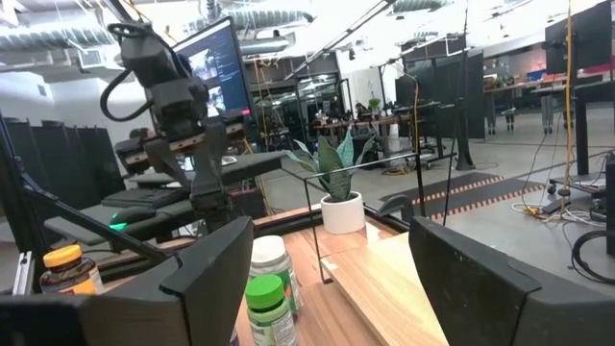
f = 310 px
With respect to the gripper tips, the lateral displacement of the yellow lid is 0.31 meters to the left.
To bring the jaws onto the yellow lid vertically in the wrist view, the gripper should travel 0.17 meters down.
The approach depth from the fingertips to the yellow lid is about 0.21 meters.
